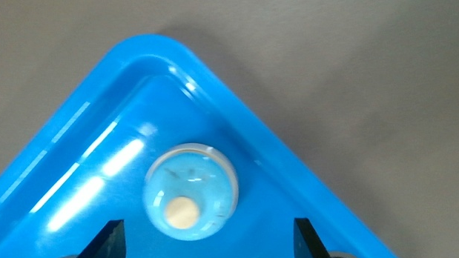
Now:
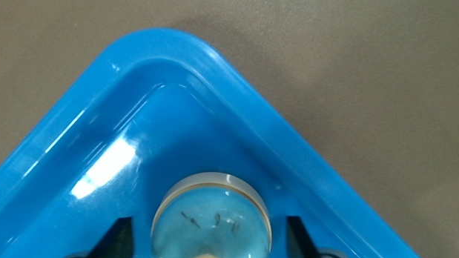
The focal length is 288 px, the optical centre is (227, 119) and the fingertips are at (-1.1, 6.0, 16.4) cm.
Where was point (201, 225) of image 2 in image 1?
[180, 177]
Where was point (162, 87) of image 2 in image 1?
[153, 78]
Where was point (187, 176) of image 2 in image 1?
[175, 146]
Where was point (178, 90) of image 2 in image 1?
[165, 80]
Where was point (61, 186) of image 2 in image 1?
[72, 161]
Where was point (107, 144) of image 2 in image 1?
[111, 122]
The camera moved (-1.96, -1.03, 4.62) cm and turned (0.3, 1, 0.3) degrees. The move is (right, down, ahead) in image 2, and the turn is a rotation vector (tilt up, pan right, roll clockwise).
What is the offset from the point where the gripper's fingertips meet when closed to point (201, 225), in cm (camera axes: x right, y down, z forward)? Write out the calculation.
In image 1: (180, 177)
Lens distortion: small
Corrected for the turn = (180, 177) rotated by (-0.3, -1, -0.3) degrees = (175, 179)
Shift in y = 179 - 225 = -46 px
Pixels from centre = 179 - 119 = 60 px
Depth = (focal length * move down - pixels from centre * move ahead) / shift = (288 * (-1.03) - 60 * 4.62) / (-46) = (-296.64 - 277.2) / (-46) = -573.84 / (-46) = 12.5 cm
Right of the camera = (x - centre x) * depth / focal length = (201 - 227) * 12.5 / 288 = -1.1 cm
Down from the camera = (y - centre y) * depth / focal length = (225 - 119) * 12.5 / 288 = 4.6 cm
Offset = (right, down, depth) - fingertips = (-1.1, 4.6, 12.5) - (-1.1, 6.0, 16.4) = (0.0, -1.4, -3.9) cm
Between the fingers? no
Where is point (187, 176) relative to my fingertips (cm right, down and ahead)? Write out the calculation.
In image 1: (175, 146)
Lens distortion: small
Corrected for the turn = (175, 146) rotated by (-0.3, -1, -0.3) degrees = (170, 148)
Shift in y = 148 - 176 = -28 px
Pixels from centre = 148 - 119 = 29 px
Depth = (focal length * move down - pixels from centre * move ahead) / shift = (288 * (-1.03) - 29 * 4.62) / (-28) = (-296.64 - 133.98) / (-28) = -430.62 / (-28) = 15.4 cm
Right of the camera = (x - centre x) * depth / focal length = (187 - 227) * 15.4 / 288 = -2.1 cm
Down from the camera = (y - centre y) * depth / focal length = (176 - 119) * 15.4 / 288 = 3.0 cm
Offset = (right, down, depth) - fingertips = (-2.1, 3.0, 15.4) - (-1.1, 6.0, 16.4) = (-1.0, -3.0, -1.0) cm
Between the fingers? no
